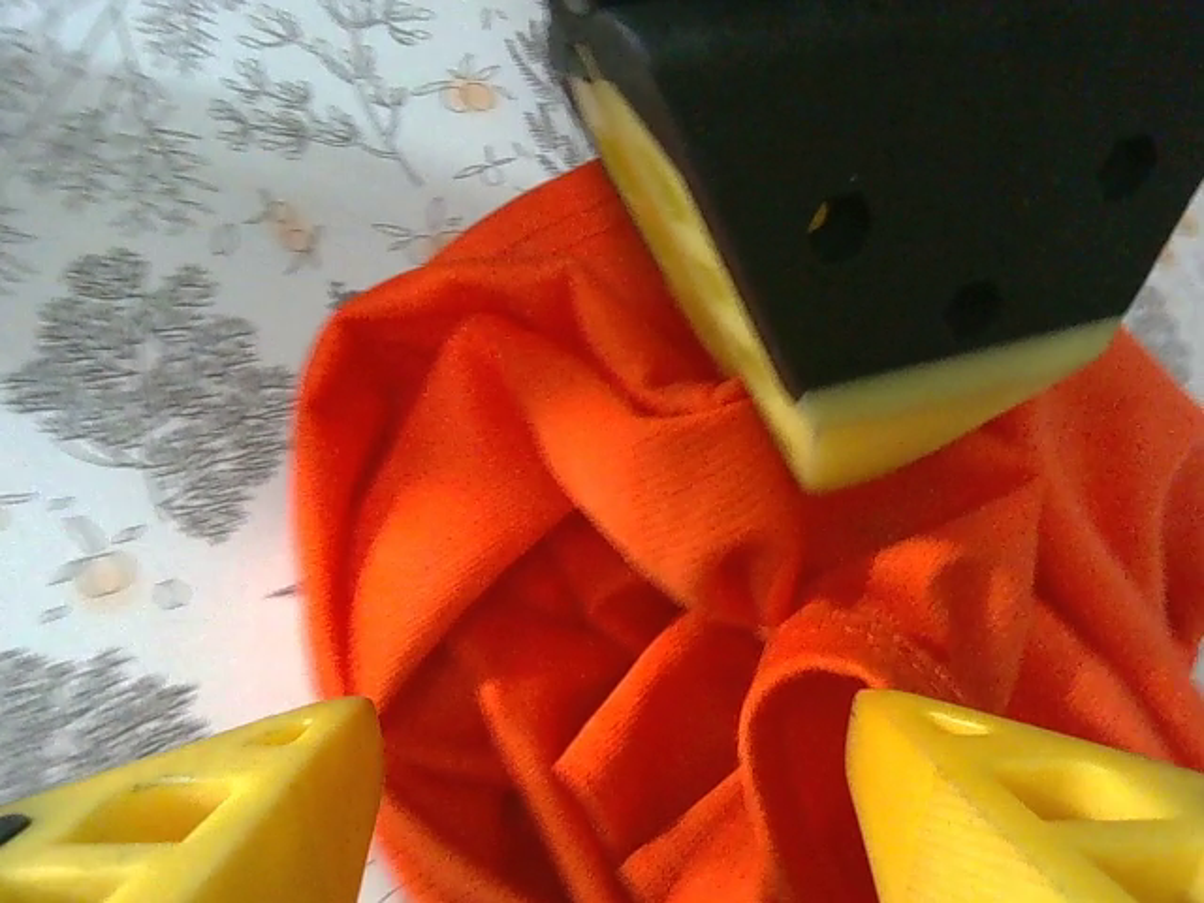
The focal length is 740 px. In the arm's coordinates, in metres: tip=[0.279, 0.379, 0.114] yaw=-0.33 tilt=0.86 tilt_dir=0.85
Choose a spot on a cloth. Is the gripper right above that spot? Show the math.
Cloth: at (612, 634)
Spot straight below the gripper: (488, 725)
Gap right in the picture: about 0.025 m
Gap up in the picture: about 0.018 m
Picture right, in the arm's axes = (cos(yaw), sin(yaw)) = (cos(-0.33), sin(-0.33)) = (0.946, -0.324)
Picture up, in the arm's axes = (-sin(yaw), cos(yaw)) = (0.324, 0.946)
Move = gap right * picture right + gap up * picture up = 0.025 * (0.946, -0.324) + 0.018 * (0.324, 0.946) = (0.029, 0.009) m
Goal = tip + move = (0.279, 0.379) + (0.029, 0.009) = (0.308, 0.388) m
Distance to move = sqrt(0.029^2 + 0.009^2) = 0.030 m
Lined up (within 0.02 m)? 0.030 >= 0.02, so no
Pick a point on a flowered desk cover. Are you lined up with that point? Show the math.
Flowered desk cover: at (222, 168)
Spot straight below the gripper: (488, 725)
Gap right in the picture: about -0.070 m
Gap up in the picture: about 0.141 m
Picture right, in the arm's axes = (cos(yaw), sin(yaw)) = (cos(-0.33), sin(-0.33)) = (0.946, -0.324)
Picture up, in the arm's axes = (-sin(yaw), cos(yaw)) = (0.324, 0.946)
Move = gap right * picture right + gap up * picture up = -0.070 * (0.946, -0.324) + 0.141 * (0.324, 0.946) = (-0.021, 0.156) m
Goal = tip + move = (0.279, 0.379) + (-0.021, 0.156) = (0.258, 0.535) m
Distance to move = sqrt((-0.021)^2 + 0.156^2) = 0.157 m
Lined up (within 0.02 m)? 0.157 >= 0.02, so no
